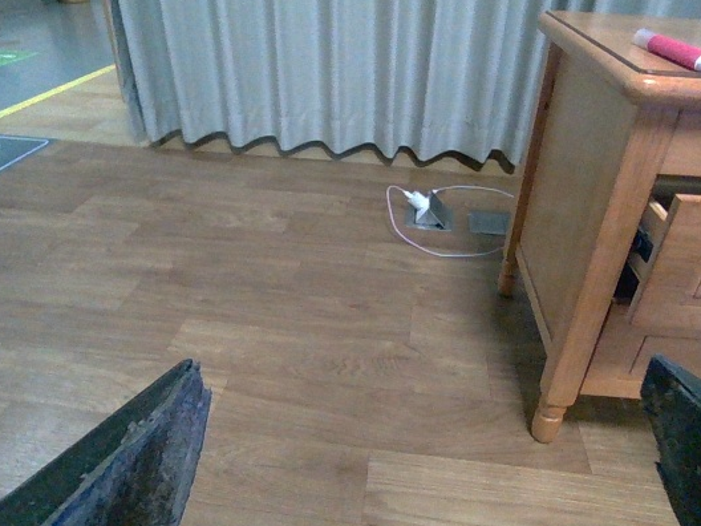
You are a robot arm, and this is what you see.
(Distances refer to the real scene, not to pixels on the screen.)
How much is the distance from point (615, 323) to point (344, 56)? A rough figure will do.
1126 millimeters
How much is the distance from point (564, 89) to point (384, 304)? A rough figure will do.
497 millimeters
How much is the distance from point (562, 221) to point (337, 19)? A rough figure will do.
977 millimeters
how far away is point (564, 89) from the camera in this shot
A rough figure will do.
706 millimeters
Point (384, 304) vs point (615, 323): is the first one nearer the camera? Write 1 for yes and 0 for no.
0
